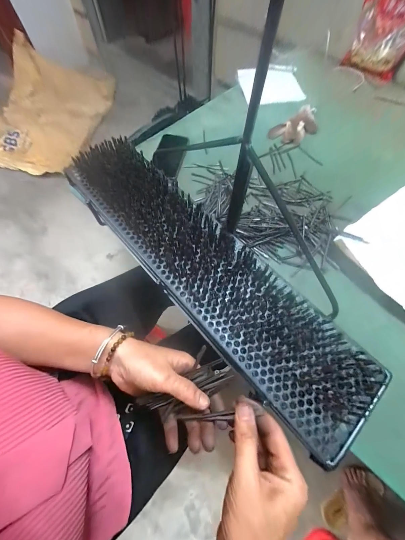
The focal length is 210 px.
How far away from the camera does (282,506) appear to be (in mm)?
168

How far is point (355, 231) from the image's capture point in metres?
0.47

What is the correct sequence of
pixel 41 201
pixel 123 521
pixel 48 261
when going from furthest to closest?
pixel 41 201, pixel 48 261, pixel 123 521

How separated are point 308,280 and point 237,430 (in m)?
0.32

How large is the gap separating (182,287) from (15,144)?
2064 mm

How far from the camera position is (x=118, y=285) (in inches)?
20.12

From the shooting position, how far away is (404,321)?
37.9cm

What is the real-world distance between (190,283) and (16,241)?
1464 mm

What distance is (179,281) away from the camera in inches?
12.60

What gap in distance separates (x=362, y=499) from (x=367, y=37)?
1.53 m

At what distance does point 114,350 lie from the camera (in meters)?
0.24

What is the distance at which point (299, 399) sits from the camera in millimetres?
257

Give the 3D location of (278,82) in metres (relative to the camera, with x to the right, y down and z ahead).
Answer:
(0.281, -0.694, 0.784)

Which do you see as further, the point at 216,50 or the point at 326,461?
the point at 216,50

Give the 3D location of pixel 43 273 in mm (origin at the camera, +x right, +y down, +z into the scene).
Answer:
(-873, 19, 1167)

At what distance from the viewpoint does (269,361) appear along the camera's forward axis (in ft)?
0.90

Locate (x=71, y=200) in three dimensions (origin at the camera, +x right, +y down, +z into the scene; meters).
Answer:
(-0.909, -0.483, 1.471)

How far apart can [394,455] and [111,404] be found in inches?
16.73

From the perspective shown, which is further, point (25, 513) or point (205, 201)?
point (205, 201)

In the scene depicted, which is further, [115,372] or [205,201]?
[205,201]

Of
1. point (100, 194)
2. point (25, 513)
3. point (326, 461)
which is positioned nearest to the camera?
point (25, 513)

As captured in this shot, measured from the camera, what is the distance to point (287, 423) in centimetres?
24.9

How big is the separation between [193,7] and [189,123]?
93.2 centimetres
